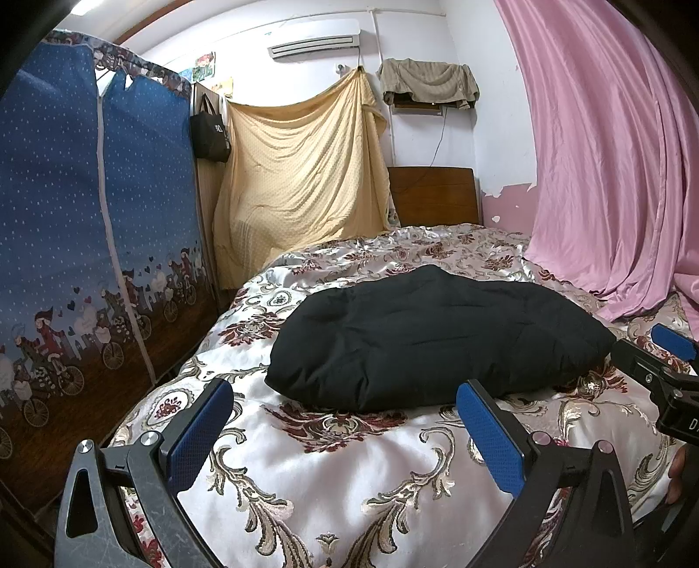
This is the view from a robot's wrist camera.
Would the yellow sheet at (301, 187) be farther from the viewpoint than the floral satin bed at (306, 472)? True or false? true
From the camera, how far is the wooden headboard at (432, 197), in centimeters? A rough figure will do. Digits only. 189
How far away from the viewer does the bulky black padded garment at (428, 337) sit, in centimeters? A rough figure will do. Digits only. 32
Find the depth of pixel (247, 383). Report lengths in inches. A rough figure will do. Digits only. 14
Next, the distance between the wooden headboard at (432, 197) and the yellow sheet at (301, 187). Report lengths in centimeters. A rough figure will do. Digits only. 100
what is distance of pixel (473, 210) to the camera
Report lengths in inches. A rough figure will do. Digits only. 75
